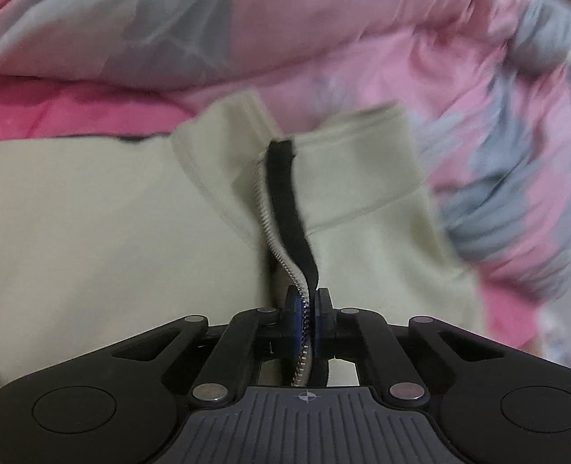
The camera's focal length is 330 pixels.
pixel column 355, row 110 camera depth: 0.229 metres
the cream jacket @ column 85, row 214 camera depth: 0.130 metres
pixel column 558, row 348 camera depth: 0.478 metres
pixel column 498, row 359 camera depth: 0.065 metres
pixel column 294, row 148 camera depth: 0.186 metres
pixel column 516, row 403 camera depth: 0.050 metres
